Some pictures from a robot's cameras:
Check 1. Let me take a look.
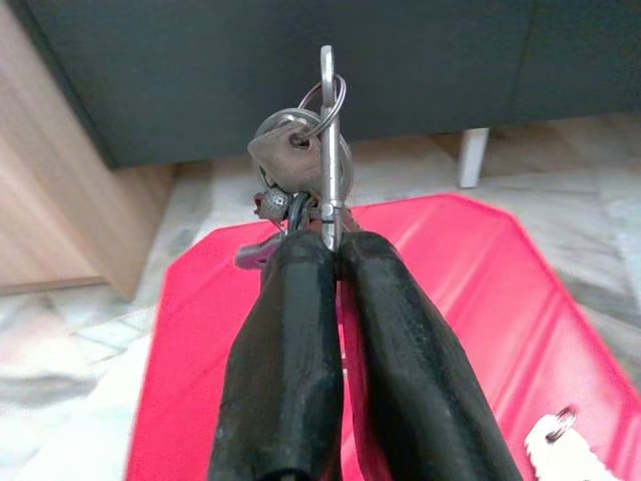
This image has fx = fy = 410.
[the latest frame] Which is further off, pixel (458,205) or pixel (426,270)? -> Pixel (458,205).
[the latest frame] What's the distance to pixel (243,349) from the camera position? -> Approximately 6.3cm.
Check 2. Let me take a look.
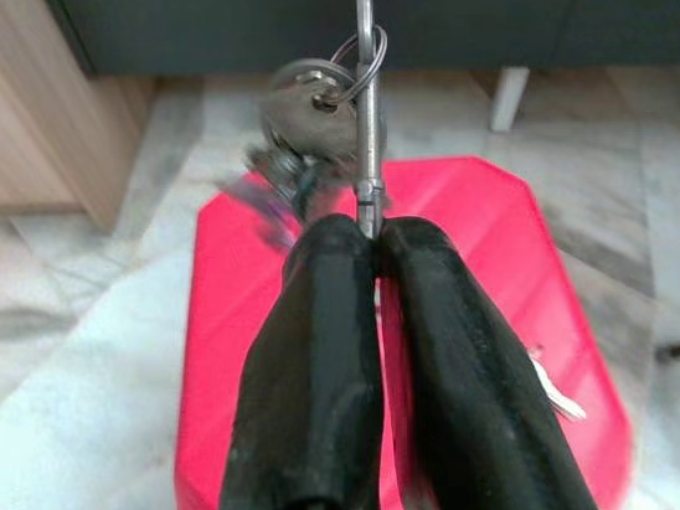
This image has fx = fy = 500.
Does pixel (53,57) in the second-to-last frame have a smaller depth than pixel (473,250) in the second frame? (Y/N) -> N.
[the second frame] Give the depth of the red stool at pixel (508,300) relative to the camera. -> Approximately 33.5cm.
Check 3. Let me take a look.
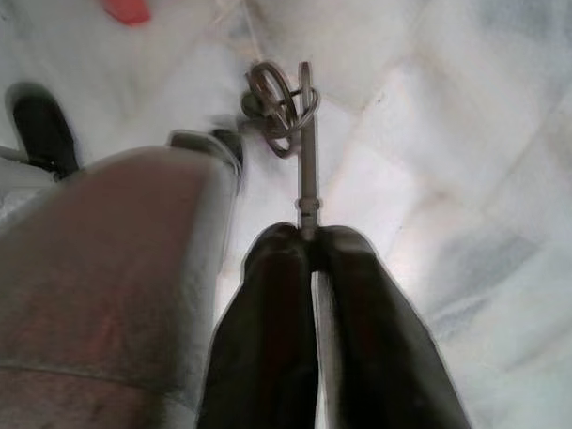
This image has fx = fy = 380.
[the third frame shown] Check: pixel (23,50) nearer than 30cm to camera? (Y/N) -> N.
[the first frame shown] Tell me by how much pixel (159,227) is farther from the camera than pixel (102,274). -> Approximately 21.0cm.
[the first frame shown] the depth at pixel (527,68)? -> Approximately 67.6cm.
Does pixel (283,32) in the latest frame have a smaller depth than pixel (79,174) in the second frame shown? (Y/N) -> Y.
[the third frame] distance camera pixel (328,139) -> Approximately 59.2cm.
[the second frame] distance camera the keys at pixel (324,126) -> Approximately 12.1cm.
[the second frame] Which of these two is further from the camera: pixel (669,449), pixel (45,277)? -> Pixel (45,277).
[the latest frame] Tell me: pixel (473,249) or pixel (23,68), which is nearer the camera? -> Pixel (23,68).
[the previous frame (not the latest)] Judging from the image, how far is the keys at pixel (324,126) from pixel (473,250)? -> Approximately 26.0cm.
